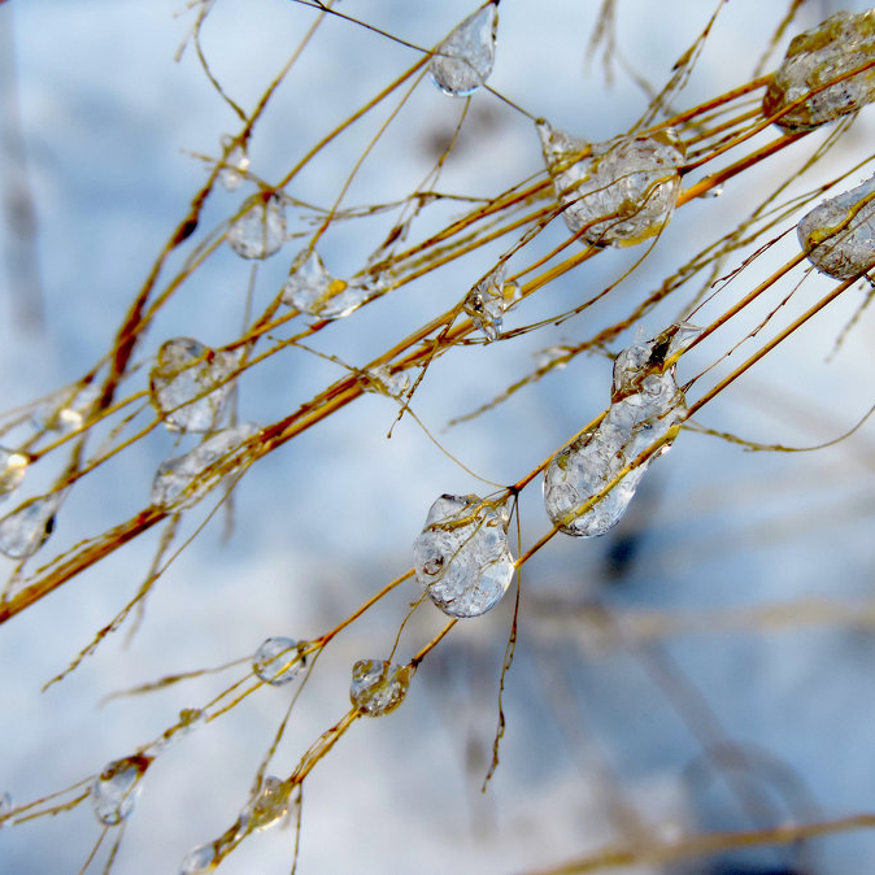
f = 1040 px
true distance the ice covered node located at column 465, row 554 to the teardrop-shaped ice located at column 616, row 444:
0.5 in
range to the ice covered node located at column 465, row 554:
2.6 in
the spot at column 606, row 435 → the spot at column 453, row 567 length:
0.5 in
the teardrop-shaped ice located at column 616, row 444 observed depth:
2.6 in
